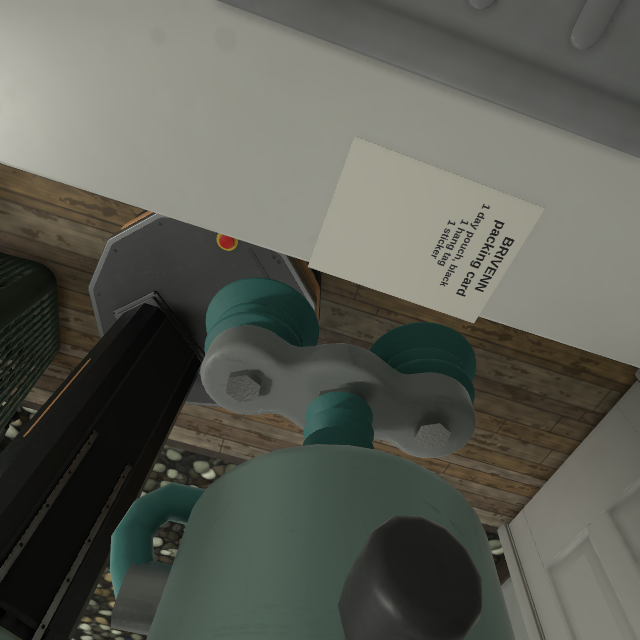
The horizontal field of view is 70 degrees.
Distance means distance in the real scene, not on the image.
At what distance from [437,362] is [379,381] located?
0.019m

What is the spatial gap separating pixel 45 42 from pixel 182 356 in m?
0.850

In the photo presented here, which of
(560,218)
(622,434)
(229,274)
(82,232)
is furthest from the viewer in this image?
(622,434)

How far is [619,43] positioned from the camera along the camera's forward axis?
10.26 inches

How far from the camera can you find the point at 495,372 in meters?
1.442

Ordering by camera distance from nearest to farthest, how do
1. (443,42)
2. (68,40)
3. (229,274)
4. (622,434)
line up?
(443,42), (68,40), (229,274), (622,434)

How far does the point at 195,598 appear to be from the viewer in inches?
2.10

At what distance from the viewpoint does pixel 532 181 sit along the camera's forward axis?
12.65 inches

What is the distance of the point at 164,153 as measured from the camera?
0.328m

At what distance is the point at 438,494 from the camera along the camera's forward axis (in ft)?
0.212

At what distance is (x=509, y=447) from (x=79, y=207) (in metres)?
1.575

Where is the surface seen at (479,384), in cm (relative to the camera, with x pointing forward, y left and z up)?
(147.0, -51.7, -20.9)

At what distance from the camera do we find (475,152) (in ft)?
1.030

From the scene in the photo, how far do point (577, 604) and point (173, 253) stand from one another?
1.552 m

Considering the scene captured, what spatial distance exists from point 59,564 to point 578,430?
1539 millimetres

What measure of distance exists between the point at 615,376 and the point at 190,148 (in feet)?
5.002

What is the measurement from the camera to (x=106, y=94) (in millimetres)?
310

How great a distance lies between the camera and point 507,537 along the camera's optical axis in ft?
5.806

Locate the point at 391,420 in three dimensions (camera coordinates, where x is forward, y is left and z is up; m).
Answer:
(0.113, -0.018, -0.025)

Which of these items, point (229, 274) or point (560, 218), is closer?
point (560, 218)

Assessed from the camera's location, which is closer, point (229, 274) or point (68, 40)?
point (68, 40)

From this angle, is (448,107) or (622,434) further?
(622,434)

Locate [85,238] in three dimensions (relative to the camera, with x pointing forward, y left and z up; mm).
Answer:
(1296, 670, 233)
